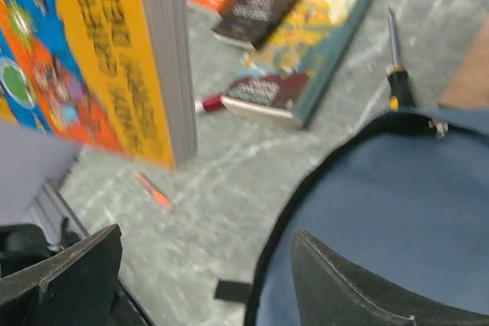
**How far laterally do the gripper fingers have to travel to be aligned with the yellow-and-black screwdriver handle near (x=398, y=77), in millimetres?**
Close to 194 millimetres to the right.

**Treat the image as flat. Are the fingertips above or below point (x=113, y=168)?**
The fingertips appear below point (x=113, y=168) in the image.

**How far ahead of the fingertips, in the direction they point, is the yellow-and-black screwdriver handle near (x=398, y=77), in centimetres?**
26.3 centimetres more.

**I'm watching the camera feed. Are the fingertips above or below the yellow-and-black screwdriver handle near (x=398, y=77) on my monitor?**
In the image, the fingertips are below the yellow-and-black screwdriver handle near (x=398, y=77).

